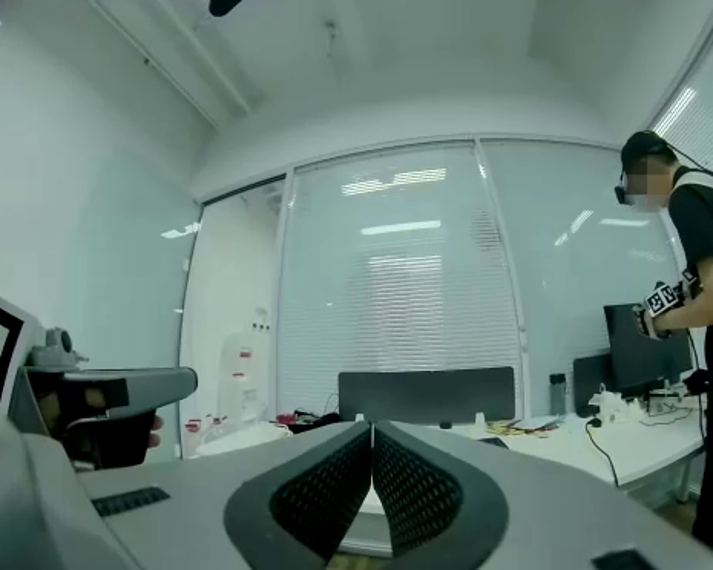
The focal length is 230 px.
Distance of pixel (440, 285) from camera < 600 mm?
nope
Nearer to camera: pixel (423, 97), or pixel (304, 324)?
pixel (304, 324)
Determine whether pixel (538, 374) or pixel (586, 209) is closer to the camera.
pixel (538, 374)
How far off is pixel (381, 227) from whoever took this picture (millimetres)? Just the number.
1245
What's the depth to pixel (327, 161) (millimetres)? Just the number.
1492
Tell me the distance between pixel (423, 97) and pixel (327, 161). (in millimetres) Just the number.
888
